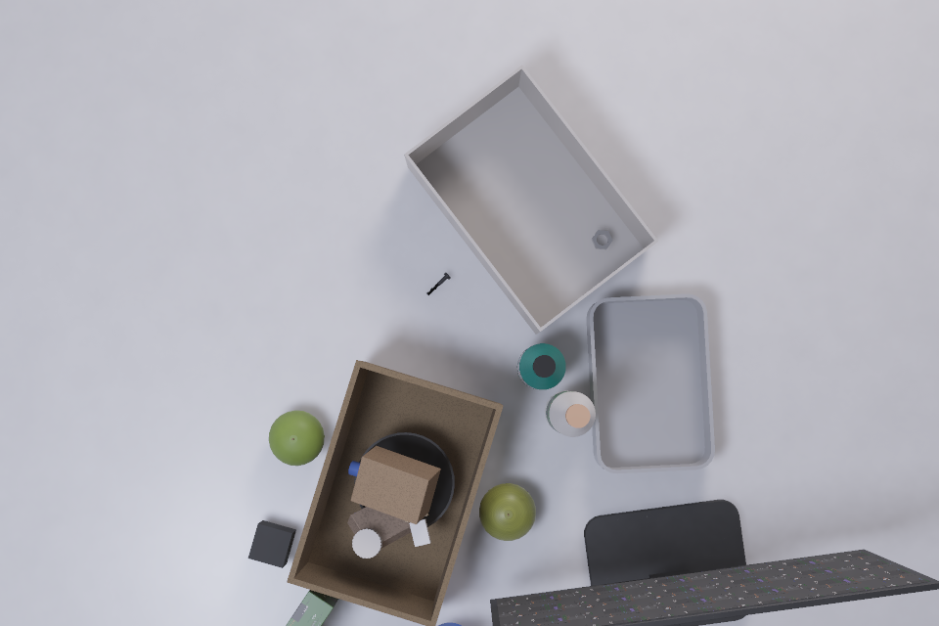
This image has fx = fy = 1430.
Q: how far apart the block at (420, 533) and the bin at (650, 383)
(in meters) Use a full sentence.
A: The segment joining the block at (420, 533) and the bin at (650, 383) has a length of 0.39 metres.
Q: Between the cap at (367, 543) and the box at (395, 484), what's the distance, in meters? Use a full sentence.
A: The Euclidean distance from the cap at (367, 543) to the box at (395, 484) measures 0.10 metres.
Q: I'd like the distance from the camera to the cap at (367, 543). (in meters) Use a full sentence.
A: Along the camera's viewing axis, the cap at (367, 543) is 1.90 metres out.
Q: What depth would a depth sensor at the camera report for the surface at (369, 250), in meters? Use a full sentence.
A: The depth of the surface at (369, 250) is 2.04 metres.
